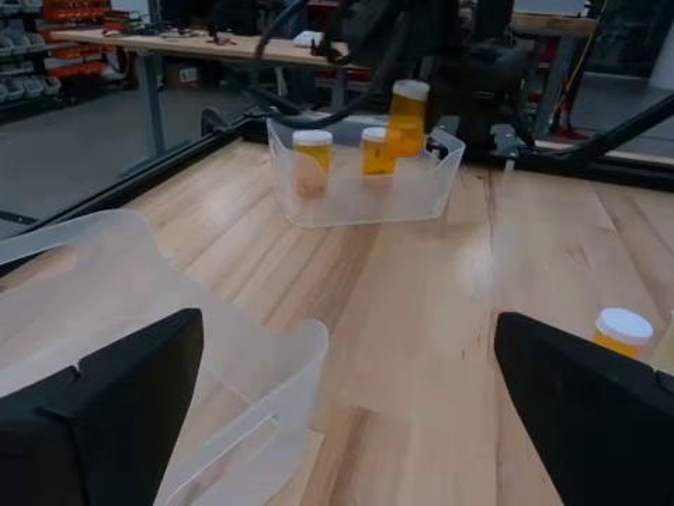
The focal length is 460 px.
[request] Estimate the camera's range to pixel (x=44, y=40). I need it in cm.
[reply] About 370.1 cm
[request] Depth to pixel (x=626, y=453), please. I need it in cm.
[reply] About 7.1 cm
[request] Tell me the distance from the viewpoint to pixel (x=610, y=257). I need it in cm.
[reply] About 46.0 cm
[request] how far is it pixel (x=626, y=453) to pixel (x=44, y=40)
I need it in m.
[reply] About 4.778 m
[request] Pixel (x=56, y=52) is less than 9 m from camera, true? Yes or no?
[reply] Yes
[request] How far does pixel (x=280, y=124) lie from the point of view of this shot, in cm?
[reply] About 53.5 cm
